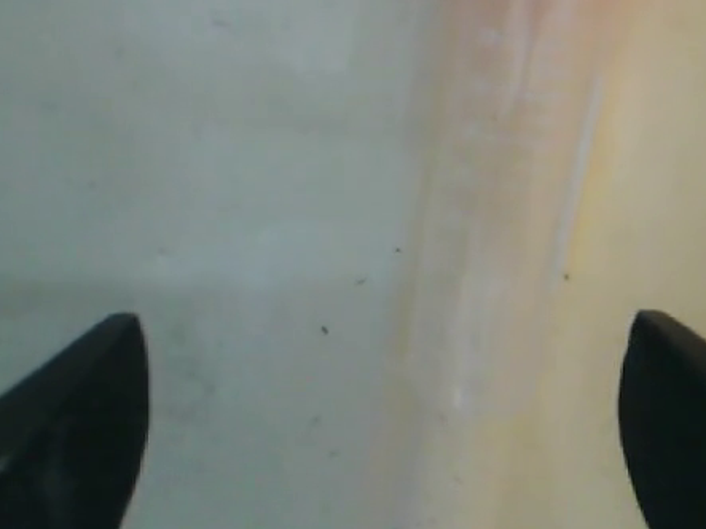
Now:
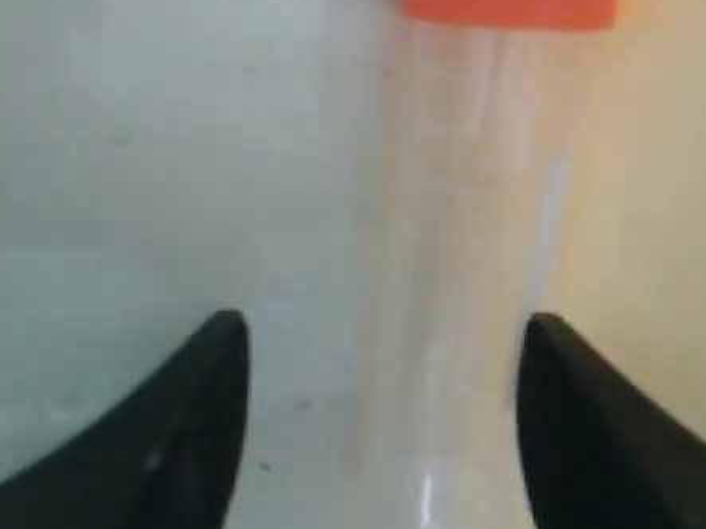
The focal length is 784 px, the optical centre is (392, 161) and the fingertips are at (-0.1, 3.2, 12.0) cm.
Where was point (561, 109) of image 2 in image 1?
[599, 31]
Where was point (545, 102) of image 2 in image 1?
[586, 24]
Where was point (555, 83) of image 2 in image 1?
[595, 8]
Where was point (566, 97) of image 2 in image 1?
[604, 22]
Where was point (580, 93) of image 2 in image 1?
[617, 18]
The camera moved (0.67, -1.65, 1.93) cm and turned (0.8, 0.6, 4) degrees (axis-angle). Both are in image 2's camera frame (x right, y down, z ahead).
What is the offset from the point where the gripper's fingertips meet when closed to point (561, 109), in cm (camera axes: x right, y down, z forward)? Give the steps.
Same point in image 1: (599, 31)
Lens distortion: small
Corrected for the turn = (599, 31) rotated by (-0.8, -0.6, -4) degrees = (581, 29)
Parallax in y = 29 - 109 = -80 px
Pixels from centre = 29 - 161 = -132 px
Depth = (focal length × move down - pixels from centre × move ahead) / parallax = (784 × (-1.65) - (-132) × 1.93) / (-80) = (-1293.6 - (-254.76)) / (-80) = -1038.84 / (-80) = 13.0 cm
Right of the camera = (x - centre x) × depth / focal length = (561 - 392) × 13.0 / 784 = 2.8 cm
Down from the camera = (y - centre y) × depth / focal length = (109 - 161) × 13.0 / 784 = -0.9 cm
Offset = (right, down, depth) - fingertips = (2.8, -0.9, 13.0) - (-0.1, 3.2, 12.0) = (2.9, -4.1, 1.0) cm
Between the fingers? no
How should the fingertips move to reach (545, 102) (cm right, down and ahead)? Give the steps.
Same point in image 1: (586, 24)
Lens distortion: small
Corrected for the turn = (586, 24) rotated by (-0.8, -0.6, -4) degrees = (567, 23)
Parallax in y = 23 - 102 = -79 px
Pixels from centre = 23 - 161 = -138 px
Depth = (focal length × move down - pixels from centre × move ahead) / parallax = (784 × (-1.65) - (-138) × 1.93) / (-79) = (-1293.6 - (-266.34)) / (-79) = -1027.26 / (-79) = 13.0 cm
Right of the camera = (x - centre x) × depth / focal length = (545 - 392) × 13.0 / 784 = 2.5 cm
Down from the camera = (y - centre y) × depth / focal length = (102 - 161) × 13.0 / 784 = -1.0 cm
Offset = (right, down, depth) - fingertips = (2.5, -1.0, 13.0) - (-0.1, 3.2, 12.0) = (2.6, -4.2, 1.0) cm
Between the fingers? no
